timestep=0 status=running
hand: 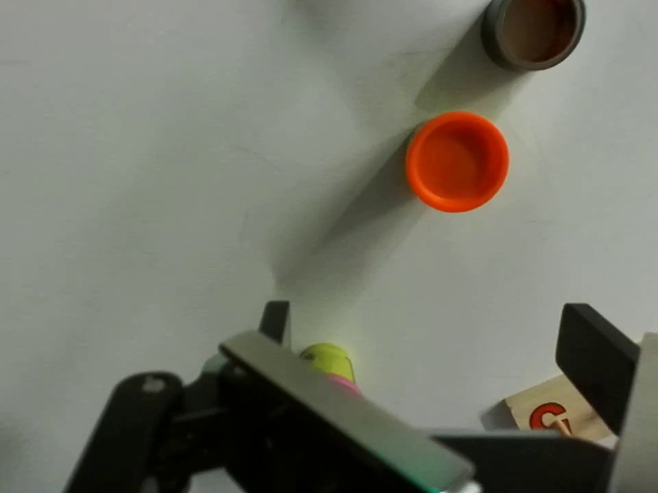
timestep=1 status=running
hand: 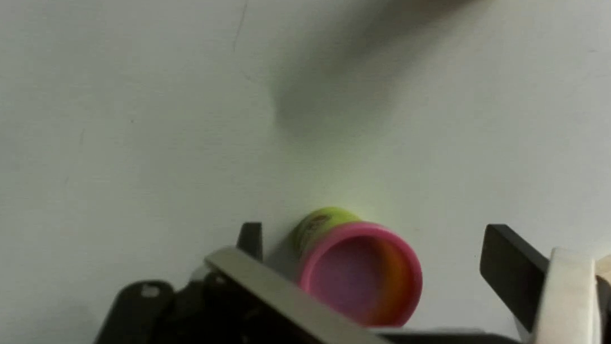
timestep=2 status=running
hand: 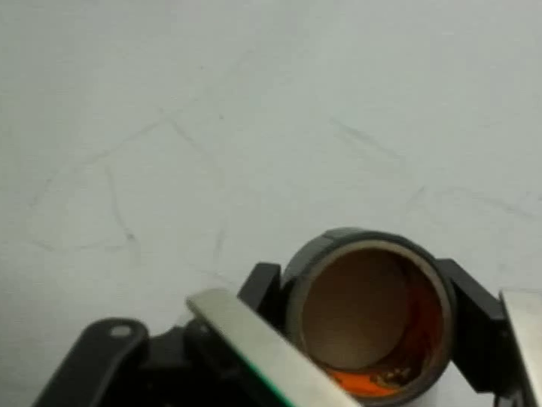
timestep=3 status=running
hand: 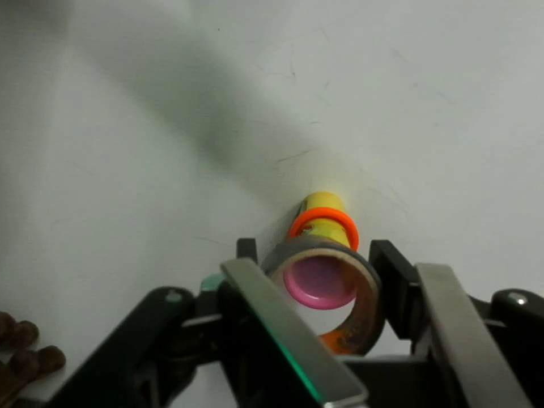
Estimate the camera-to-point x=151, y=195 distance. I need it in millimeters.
377 millimetres

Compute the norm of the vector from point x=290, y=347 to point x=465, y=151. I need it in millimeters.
298 millimetres

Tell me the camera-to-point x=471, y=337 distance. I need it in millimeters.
92 millimetres

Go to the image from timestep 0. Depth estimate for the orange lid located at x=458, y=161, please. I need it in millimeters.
260 millimetres

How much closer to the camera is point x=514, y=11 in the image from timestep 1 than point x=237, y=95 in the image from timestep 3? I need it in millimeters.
126 millimetres

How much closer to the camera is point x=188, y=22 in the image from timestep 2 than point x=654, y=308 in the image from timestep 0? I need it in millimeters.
168 millimetres

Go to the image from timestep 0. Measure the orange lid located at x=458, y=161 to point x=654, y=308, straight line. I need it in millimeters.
186 millimetres

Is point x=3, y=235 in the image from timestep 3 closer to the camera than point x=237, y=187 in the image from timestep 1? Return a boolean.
False

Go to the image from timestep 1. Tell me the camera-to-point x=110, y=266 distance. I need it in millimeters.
193 millimetres

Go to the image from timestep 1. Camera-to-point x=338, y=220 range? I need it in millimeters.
178 millimetres

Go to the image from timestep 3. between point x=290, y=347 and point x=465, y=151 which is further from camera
Point x=465, y=151

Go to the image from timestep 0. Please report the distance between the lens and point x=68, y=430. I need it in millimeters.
366 millimetres

